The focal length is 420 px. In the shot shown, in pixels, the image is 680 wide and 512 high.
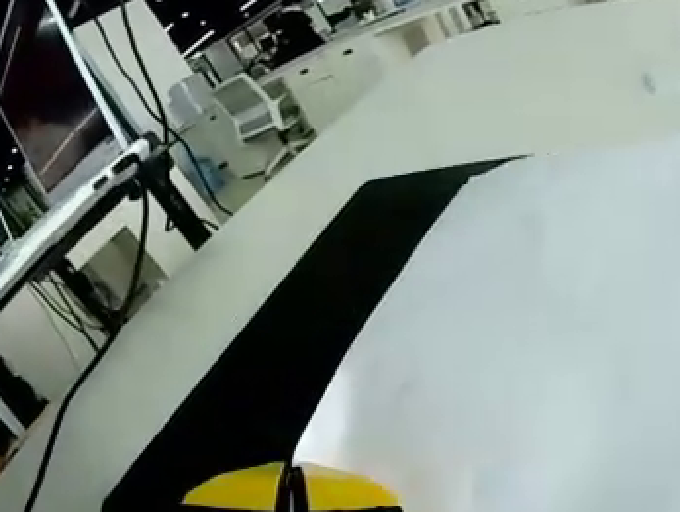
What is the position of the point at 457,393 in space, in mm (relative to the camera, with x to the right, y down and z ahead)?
(45, 50, 144)

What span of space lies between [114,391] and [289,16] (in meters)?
4.767

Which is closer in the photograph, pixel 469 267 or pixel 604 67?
pixel 469 267

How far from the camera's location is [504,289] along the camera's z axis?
0.176 meters

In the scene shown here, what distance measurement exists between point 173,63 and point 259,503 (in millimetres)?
4777

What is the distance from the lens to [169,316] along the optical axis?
334 mm

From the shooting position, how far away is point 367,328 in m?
0.201

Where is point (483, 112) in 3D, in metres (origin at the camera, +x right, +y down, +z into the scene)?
(0.142, -0.140, 0.372)

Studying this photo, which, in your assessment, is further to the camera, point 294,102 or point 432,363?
point 294,102

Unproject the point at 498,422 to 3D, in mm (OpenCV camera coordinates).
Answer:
(55, 54, 124)

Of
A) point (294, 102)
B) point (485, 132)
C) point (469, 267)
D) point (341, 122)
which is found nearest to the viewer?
point (469, 267)

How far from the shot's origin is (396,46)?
2.421 metres

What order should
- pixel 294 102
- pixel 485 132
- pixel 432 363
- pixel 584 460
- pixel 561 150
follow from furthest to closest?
pixel 294 102 → pixel 485 132 → pixel 561 150 → pixel 432 363 → pixel 584 460

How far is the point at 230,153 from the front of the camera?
3.413 meters

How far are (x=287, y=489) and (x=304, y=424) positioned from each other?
0.242 ft

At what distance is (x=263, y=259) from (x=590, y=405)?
26.8cm

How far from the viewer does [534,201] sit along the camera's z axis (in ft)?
0.716

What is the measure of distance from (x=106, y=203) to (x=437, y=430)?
357 mm

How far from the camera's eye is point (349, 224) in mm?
308

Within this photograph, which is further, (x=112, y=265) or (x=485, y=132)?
(x=112, y=265)

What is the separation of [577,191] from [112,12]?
16.124 feet

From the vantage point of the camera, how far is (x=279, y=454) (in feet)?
0.526

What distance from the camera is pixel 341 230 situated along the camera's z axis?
0.306 metres
